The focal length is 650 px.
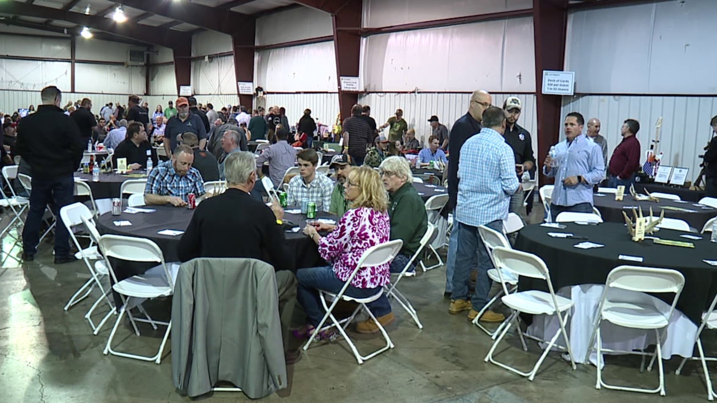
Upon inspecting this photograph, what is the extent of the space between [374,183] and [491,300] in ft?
4.33

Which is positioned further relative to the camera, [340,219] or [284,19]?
[284,19]

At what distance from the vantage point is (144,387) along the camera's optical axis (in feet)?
11.4

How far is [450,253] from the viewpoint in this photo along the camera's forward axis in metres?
5.19

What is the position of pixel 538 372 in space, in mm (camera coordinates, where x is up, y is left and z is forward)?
(-1024, -1073, 3865)

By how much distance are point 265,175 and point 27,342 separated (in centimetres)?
470

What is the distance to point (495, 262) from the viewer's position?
4.00m

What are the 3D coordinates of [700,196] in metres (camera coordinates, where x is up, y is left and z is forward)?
(0.06, -4.34, 8.20)

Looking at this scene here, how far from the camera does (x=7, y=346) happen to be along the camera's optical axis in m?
4.00

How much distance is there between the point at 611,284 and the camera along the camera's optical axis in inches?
138

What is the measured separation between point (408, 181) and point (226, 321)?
192cm

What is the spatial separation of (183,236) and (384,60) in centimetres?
1187

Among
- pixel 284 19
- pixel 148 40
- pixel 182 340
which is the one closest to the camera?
pixel 182 340

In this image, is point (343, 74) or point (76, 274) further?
point (343, 74)

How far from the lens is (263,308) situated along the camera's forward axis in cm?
320

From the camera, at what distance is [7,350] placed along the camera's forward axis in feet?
12.9

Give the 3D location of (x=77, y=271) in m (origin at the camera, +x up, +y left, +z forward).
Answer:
(-0.62, 2.50, 5.76)

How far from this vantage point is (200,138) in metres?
8.84

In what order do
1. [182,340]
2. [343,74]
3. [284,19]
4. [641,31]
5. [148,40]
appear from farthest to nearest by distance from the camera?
[148,40] > [284,19] > [343,74] > [641,31] > [182,340]

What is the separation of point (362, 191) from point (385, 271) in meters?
0.53

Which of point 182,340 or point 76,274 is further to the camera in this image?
point 76,274

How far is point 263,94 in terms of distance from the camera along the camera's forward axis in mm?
19688

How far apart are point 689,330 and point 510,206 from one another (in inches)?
97.2
